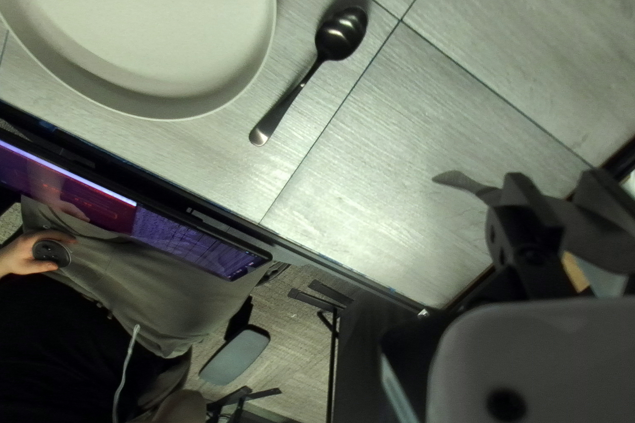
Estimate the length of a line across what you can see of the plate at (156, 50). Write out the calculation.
Actual size ≈ 22.5 cm
Opposite edges: (30, 54), (267, 54)
Size in the image = 267 − 30 = 237 px
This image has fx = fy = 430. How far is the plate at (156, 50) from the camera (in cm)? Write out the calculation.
Distance = focal length × actual size / size in the image = 430 × 22.5 / 237 = 40.8 cm
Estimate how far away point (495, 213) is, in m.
0.15
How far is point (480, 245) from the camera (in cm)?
59.5
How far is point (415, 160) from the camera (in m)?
0.52
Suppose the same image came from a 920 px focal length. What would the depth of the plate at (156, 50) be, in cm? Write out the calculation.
Distance = focal length × actual size / size in the image = 920 × 22.5 / 237 = 87.3 cm
